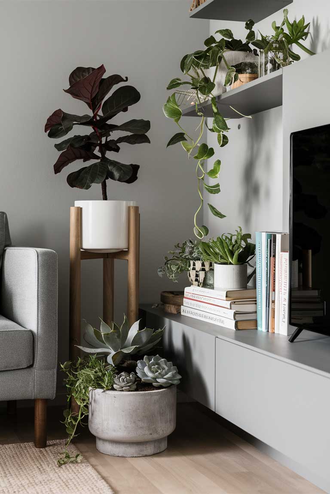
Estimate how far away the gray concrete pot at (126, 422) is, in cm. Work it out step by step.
Endpoints: (87, 422), (176, 422)
Physical size ≈ 31.5 cm
Apparent size = 176 − 87 = 89 px
Focal length ≈ 580 px
Depth = focal length × physical size ÷ apparent size = 580 × 31.5 ÷ 89 = 205.3 cm
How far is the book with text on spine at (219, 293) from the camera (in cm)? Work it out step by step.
Endpoints: (184, 291), (256, 295)
Physical size ≈ 26.0 cm
Apparent size = √((256 − 184)² + (295 − 291)²) = 72 px
Depth = focal length × physical size ÷ apparent size = 580 × 26.0 ÷ 72 = 209.4 cm
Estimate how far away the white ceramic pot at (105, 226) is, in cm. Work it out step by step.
Endpoints: (74, 205), (136, 205)
Physical size ≈ 25.7 cm
Apparent size = 136 − 74 = 62 px
Depth = focal length × physical size ÷ apparent size = 580 × 25.7 ÷ 62 = 240.4 cm
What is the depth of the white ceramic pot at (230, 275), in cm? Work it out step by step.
Endpoints: (213, 276), (247, 276)
Physical size ≈ 12.5 cm
Apparent size = 247 − 213 = 34 px
Depth = focal length × physical size ÷ apparent size = 580 × 12.5 ÷ 34 = 213.2 cm
